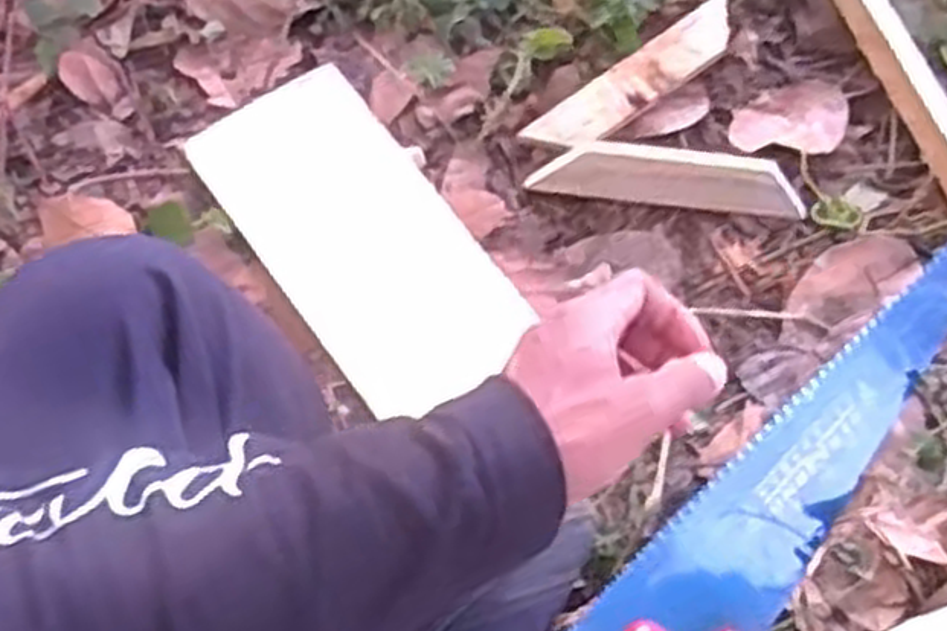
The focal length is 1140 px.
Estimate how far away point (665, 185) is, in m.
0.697
